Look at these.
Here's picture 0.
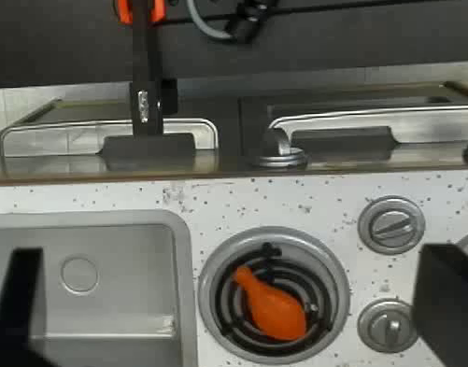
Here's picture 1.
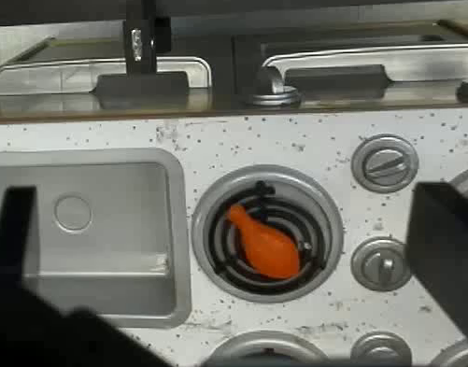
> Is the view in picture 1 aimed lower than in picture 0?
yes
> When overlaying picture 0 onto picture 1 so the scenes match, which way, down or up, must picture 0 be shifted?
up
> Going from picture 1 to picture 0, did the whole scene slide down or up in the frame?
down
